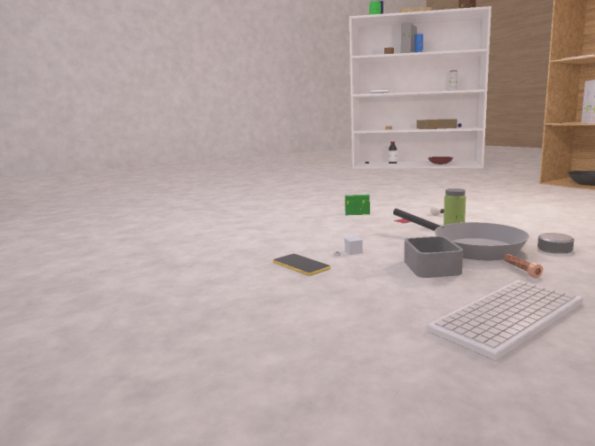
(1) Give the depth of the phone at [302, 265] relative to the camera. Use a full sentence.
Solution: From where the picture was taken, the phone at [302, 265] is about 1.101 meters away.
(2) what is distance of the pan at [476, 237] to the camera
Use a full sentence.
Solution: Judging by eye, the pan at [476, 237] is 1.256 meters from the camera.
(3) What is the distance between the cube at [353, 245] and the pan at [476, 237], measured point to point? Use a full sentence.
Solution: The cube at [353, 245] and the pan at [476, 237] are 0.374 meters apart.
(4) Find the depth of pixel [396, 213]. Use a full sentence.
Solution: The depth at pixel [396, 213] is 1.355 meters.
